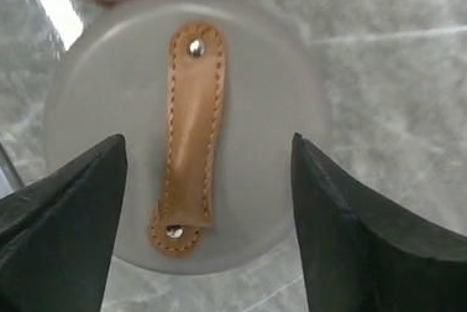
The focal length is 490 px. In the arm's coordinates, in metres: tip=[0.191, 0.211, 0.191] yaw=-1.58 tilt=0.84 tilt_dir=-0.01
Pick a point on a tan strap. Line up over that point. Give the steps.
Tan strap: pixel (182, 217)
Where the gripper would land: (207, 142)
Gap right in the image ≈ -0.009 m
Gap up in the image ≈ -0.025 m
Image right, in the arm's axes = (cos(yaw), sin(yaw)) = (cos(-1.58), sin(-1.58)) = (-0.009, -1.000)
Image up, in the arm's axes = (-sin(yaw), cos(yaw)) = (1.000, -0.009)
Move = gap right * image right + gap up * image up = -0.009 * (-0.009, -1.000) + (-0.025) * (1.000, -0.009) = (-0.025, 0.009) m
New position = tip + move = (0.191, 0.211) + (-0.025, 0.009) = (0.166, 0.220) m
Distance to move = sqrt((-0.025)^2 + 0.009^2) = 0.027 m
Lined up already (within 0.02 m)? 0.027 >= 0.02, so no
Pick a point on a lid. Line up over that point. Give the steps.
Lid: pixel (108, 89)
Where the gripper would land: (207, 142)
Gap right in the image ≈ -0.035 m
Gap up in the image ≈ 0.018 m
Image right, in the arm's axes = (cos(yaw), sin(yaw)) = (cos(-1.58), sin(-1.58)) = (-0.009, -1.000)
Image up, in the arm's axes = (-sin(yaw), cos(yaw)) = (1.000, -0.009)
Move = gap right * image right + gap up * image up = -0.035 * (-0.009, -1.000) + 0.018 * (1.000, -0.009) = (0.018, 0.035) m
New position = tip + move = (0.191, 0.211) + (0.018, 0.035) = (0.209, 0.246) m
Distance to move = sqrt(0.018^2 + 0.035^2) = 0.039 m
Lined up already (within 0.02 m)? 0.039 >= 0.02, so no
